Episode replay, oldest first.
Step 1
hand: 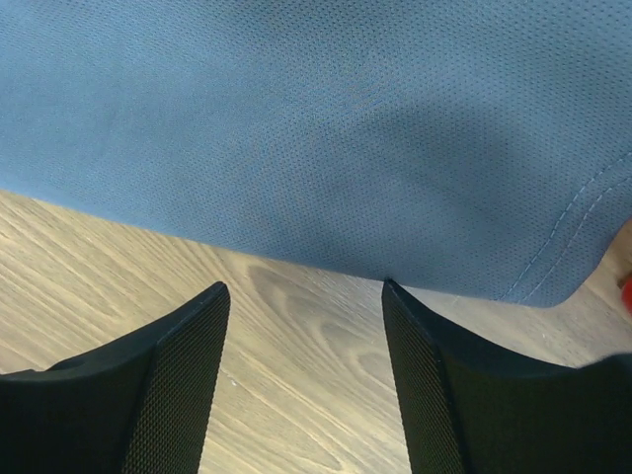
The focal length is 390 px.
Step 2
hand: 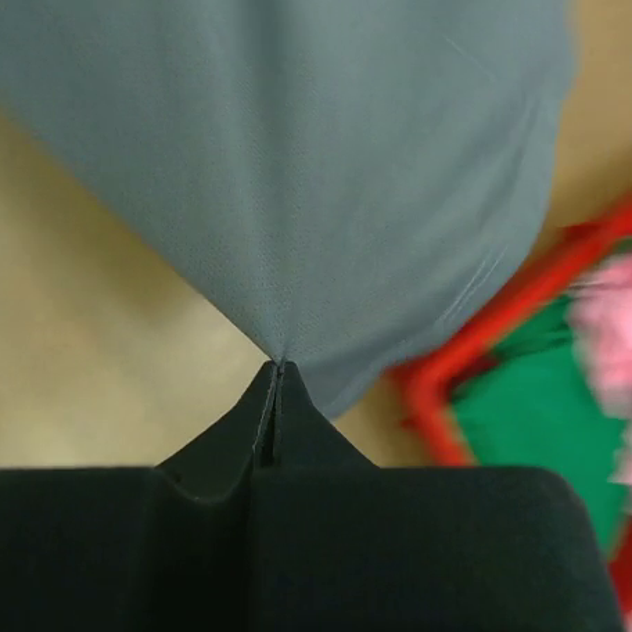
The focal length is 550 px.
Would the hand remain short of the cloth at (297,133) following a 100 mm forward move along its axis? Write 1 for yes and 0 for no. 1
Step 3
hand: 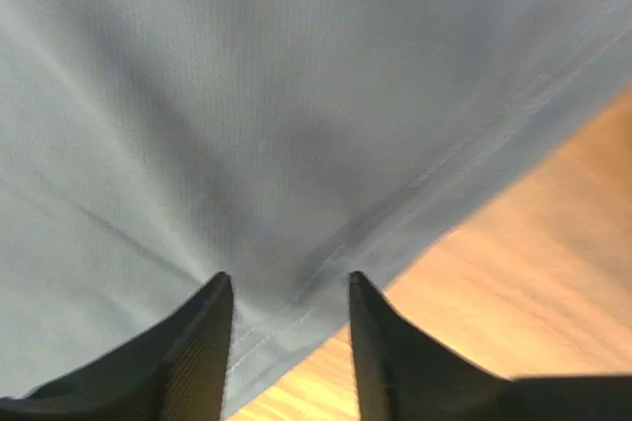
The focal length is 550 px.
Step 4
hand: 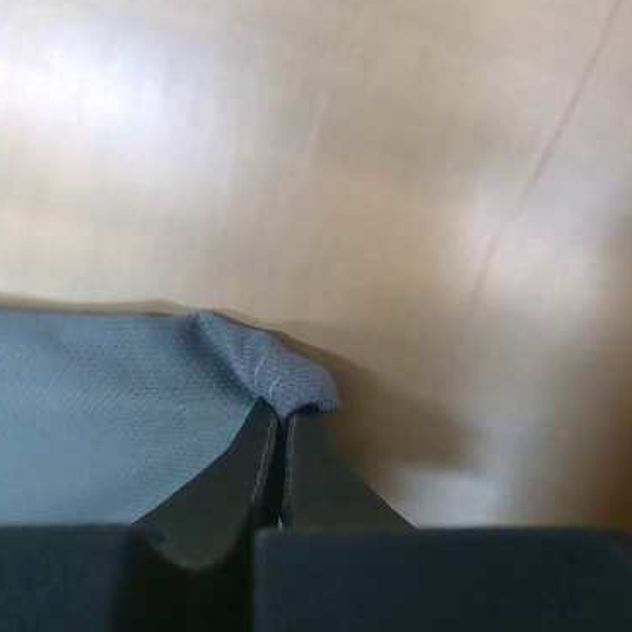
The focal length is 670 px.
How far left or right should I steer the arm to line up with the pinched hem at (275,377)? 2 mm left.
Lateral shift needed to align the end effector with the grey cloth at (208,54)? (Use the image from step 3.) 19 mm left.
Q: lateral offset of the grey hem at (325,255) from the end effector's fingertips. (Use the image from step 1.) 9 mm right.
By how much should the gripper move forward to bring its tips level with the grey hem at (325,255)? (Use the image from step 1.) 12 mm.
